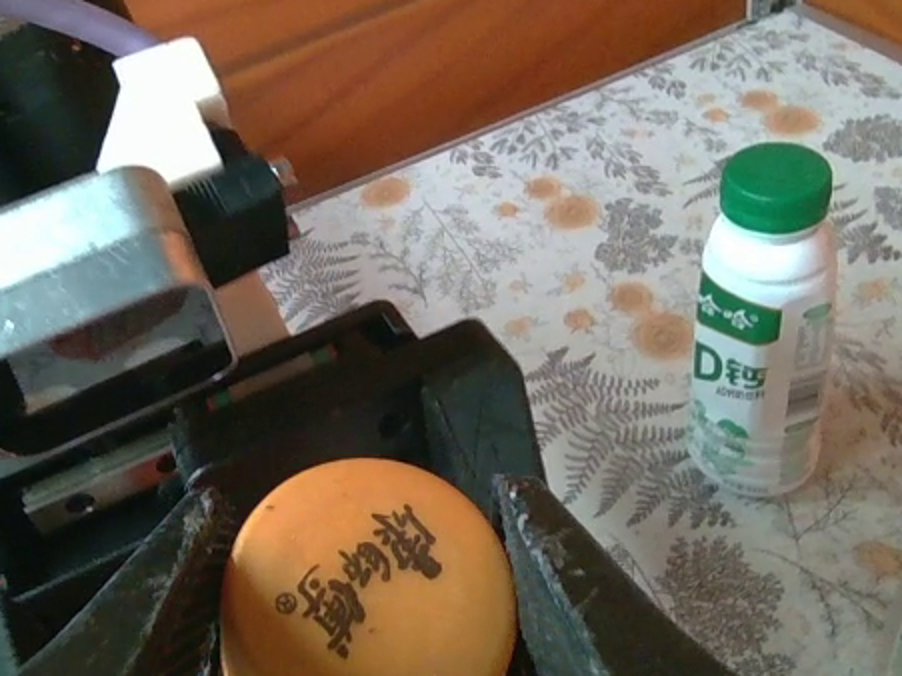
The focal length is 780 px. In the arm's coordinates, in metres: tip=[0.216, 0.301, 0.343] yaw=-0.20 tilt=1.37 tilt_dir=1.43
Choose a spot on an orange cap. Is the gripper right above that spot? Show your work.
Orange cap: at (365, 595)
Going straight down, the gripper lands at: (359, 522)
Gap right in the picture: about 0.003 m
Gap up in the picture: about -0.014 m
Picture right, in the arm's axes = (cos(yaw), sin(yaw)) = (cos(-0.20), sin(-0.20)) = (0.980, -0.199)
Picture up, in the arm's axes = (-sin(yaw), cos(yaw)) = (0.199, 0.980)
Move = gap right * picture right + gap up * picture up = 0.003 * (0.980, -0.199) + (-0.014) * (0.199, 0.980) = (0.000, -0.014) m
Goal = tip + move = (0.216, 0.301) + (0.000, -0.014) = (0.216, 0.287) m
Distance to move = sqrt(0.000^2 + (-0.014)^2) = 0.014 m
Lined up (within 0.02 m)? 0.014 < 0.02, so yes
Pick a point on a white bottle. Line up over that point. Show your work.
White bottle: at (765, 363)
Going straight down, the gripper lands at: (359, 522)
Gap right in the picture: about 0.133 m
Gap up in the picture: about 0.185 m
Picture right, in the arm's axes = (cos(yaw), sin(yaw)) = (cos(-0.20), sin(-0.20)) = (0.980, -0.199)
Picture up, in the arm's axes = (-sin(yaw), cos(yaw)) = (0.199, 0.980)
Move = gap right * picture right + gap up * picture up = 0.133 * (0.980, -0.199) + 0.185 * (0.199, 0.980) = (0.167, 0.155) m
Goal = tip + move = (0.216, 0.301) + (0.167, 0.155) = (0.383, 0.456) m
Distance to move = sqrt(0.167^2 + 0.155^2) = 0.228 m
Lined up before the move (within 0.02 m)? 0.228 >= 0.02, so no
